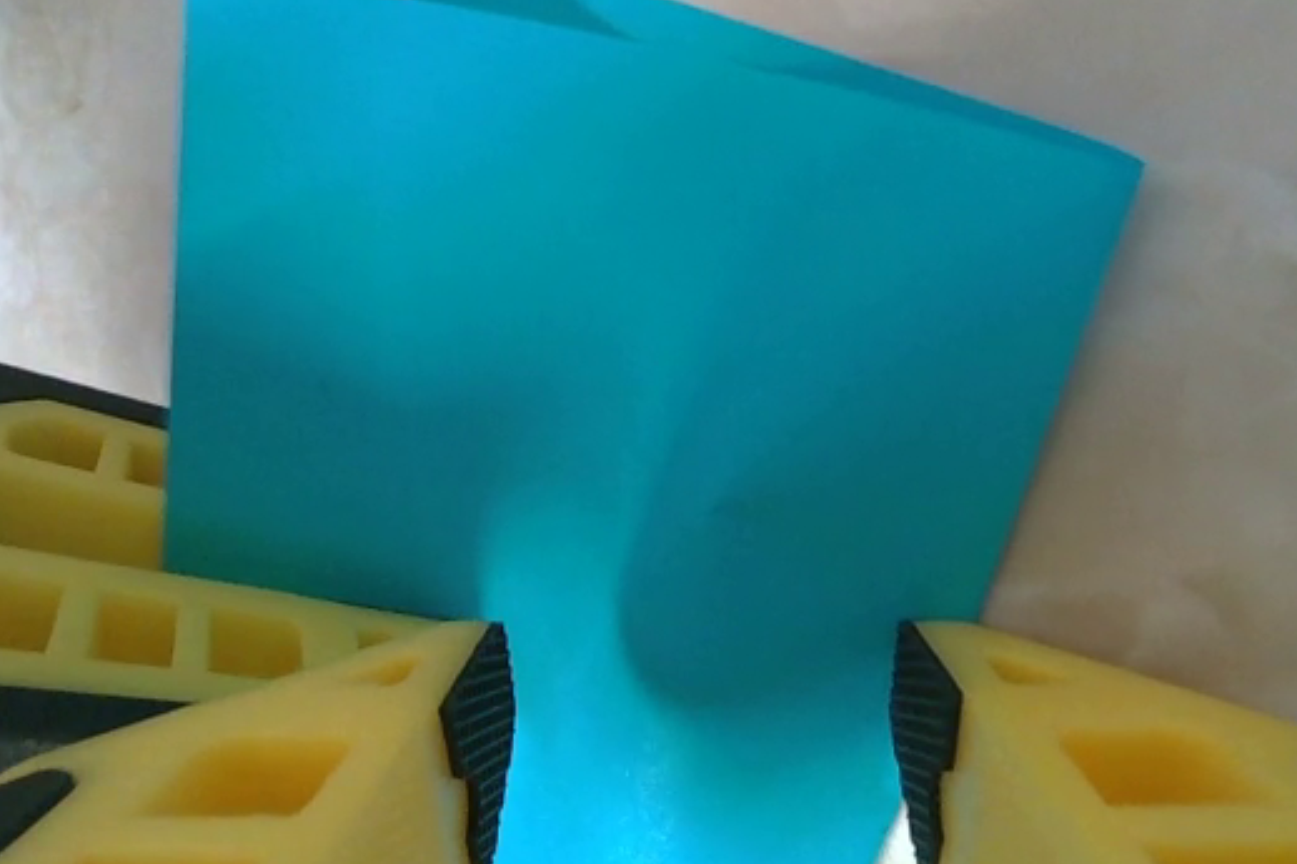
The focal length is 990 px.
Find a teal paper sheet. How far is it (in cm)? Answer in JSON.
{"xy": [634, 346], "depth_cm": 9.2}
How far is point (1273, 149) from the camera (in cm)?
7.2
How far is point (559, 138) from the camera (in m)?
0.088
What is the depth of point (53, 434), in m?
0.120
